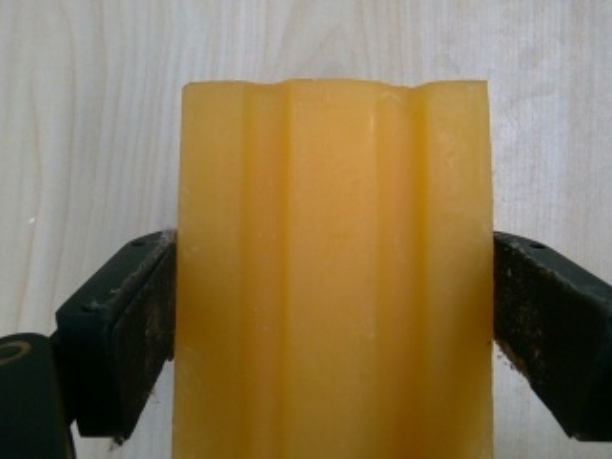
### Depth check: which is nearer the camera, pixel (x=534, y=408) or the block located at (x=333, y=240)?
The block located at (x=333, y=240).

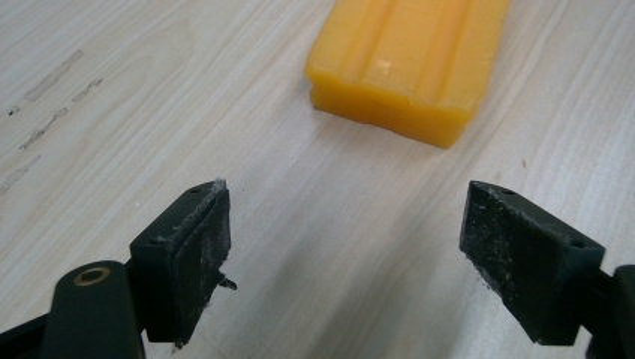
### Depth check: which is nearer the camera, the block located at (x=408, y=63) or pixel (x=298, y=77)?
The block located at (x=408, y=63).

